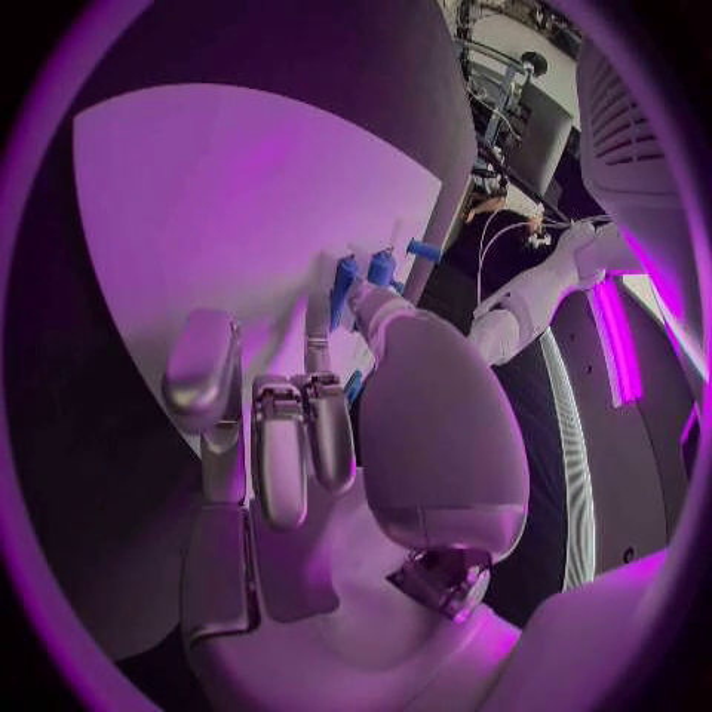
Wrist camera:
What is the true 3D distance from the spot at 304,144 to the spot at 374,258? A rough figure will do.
3 inches.
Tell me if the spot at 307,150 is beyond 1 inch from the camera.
Yes.
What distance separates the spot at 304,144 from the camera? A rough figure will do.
3 inches.
